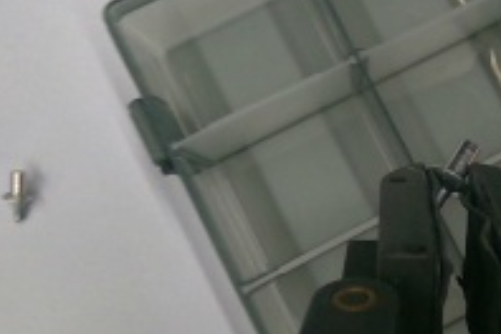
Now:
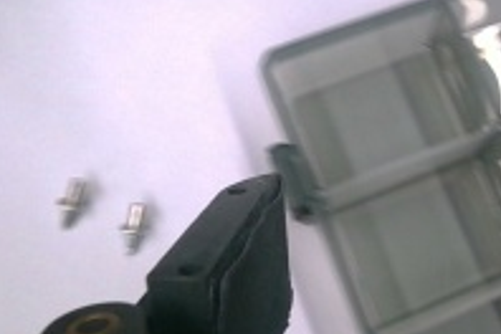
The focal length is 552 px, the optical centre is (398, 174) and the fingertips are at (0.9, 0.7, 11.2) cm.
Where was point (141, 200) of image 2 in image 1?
[21, 167]
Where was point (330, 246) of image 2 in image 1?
[193, 199]
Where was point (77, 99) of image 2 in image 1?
out of view
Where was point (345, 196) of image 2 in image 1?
[211, 143]
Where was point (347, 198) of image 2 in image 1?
[220, 146]
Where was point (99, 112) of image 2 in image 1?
out of view
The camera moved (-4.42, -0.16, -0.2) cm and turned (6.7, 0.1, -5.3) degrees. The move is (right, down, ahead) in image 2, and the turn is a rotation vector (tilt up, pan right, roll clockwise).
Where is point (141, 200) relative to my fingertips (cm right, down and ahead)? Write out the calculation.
Same point in image 1: (21, 167)
Lens distortion: small
Without the rotation = (21, 167) rotated by (-6.7, -0.1, 5.3) degrees = (18, 197)
Disparity in x = 18 − 141 = -123 px
Pixels from centre = 18 − 398 = -380 px
Depth = (focal length × move right − pixels from centre × move ahead) ÷ disparity = (552 × (-4.42) − (-380) × (-0.2)) ÷ (-123) = (-2439.84 − 76) ÷ (-123) = -2515.84 ÷ (-123) = 20.5 cm
Right of the camera = (x − centre x) × depth ÷ focal length = (141 − 398) × 20.5 ÷ 552 = -9.5 cm
Down from the camera = (y − centre y) × depth ÷ focal length = (200 − 174) × 20.5 ÷ 552 = 1.0 cm
Offset = (right, down, depth) − fingertips = (-9.5, 1.0, 20.5) − (0.9, 0.7, 11.2) = (-10.4, 0.3, 9.3) cm
Between the fingers? no
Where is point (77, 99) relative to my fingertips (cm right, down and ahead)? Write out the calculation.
Same point in image 1: out of view, so can't triangulate
Depth by eye ≈ 21.1 cm
Right of the camera = (x − centre x) × depth ÷ focal length = (77 − 398) × 21.1 ÷ 552 = -12.3 cm
Down from the camera = (y − centre y) × depth ÷ focal length = (99 − 174) × 21.1 ÷ 552 = -2.9 cm
Offset = (right, down, depth) − fingertips = (-12.3, -2.9, 21.1) − (0.9, 0.7, 11.2) = (-13.2, -3.6, 9.9) cm
Between the fingers? no
